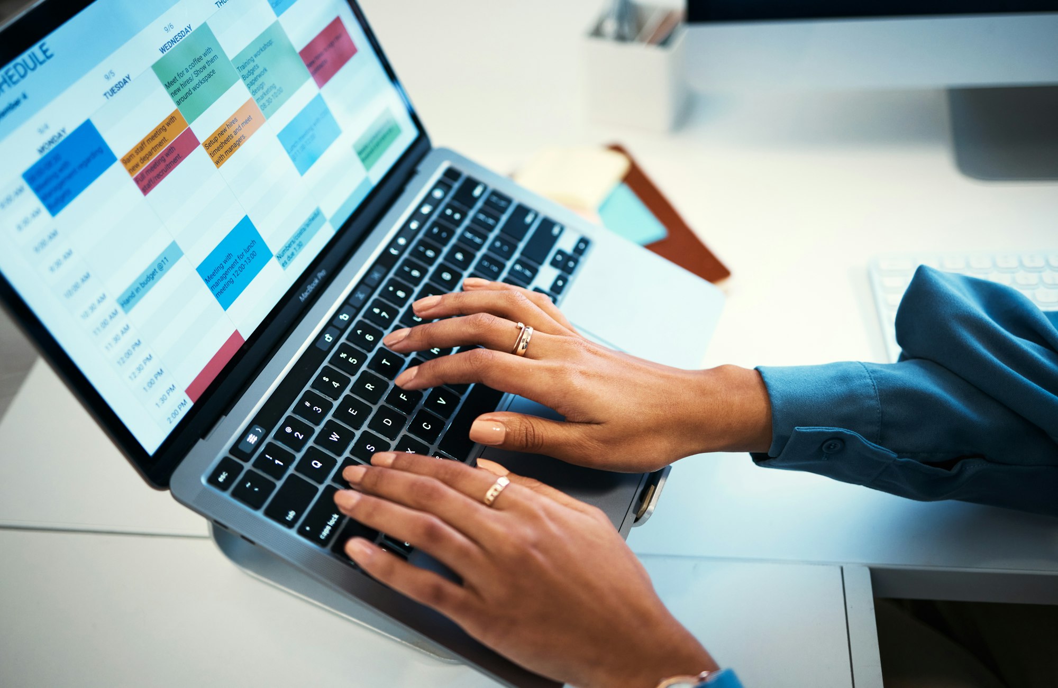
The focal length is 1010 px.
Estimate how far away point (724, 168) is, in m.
0.791
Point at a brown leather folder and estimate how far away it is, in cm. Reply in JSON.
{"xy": [676, 228], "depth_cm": 74.3}
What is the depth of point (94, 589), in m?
0.585
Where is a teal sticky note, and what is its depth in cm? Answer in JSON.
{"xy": [630, 217], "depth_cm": 75.6}
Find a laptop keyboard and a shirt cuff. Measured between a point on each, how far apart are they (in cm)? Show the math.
Laptop keyboard: at (365, 370), depth ≈ 57.1 cm
Shirt cuff: at (821, 401), depth ≈ 55.9 cm
Difference across the image ≈ 25.5 cm
Depth difference = 57.1 − 55.9 = 1.2 cm
Straight-line distance = √(difference across the image² + depth difference²) = √(25.5² + 1.2²) = 25.5 cm
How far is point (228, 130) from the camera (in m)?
0.556
